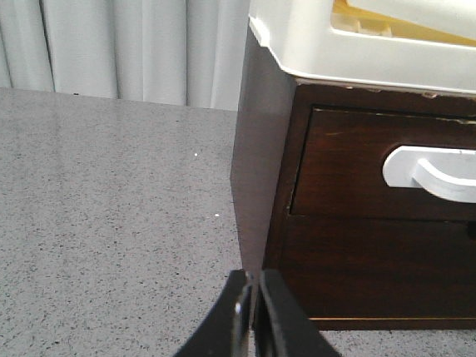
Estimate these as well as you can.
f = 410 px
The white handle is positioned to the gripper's right.
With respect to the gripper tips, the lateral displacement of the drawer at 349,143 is 6.2 cm to the right.
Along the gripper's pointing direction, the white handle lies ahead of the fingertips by 15.7 cm.
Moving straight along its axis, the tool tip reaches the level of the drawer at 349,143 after 15.7 cm.
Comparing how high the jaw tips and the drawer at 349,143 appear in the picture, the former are lower.
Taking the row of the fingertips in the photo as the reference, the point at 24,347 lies below it.
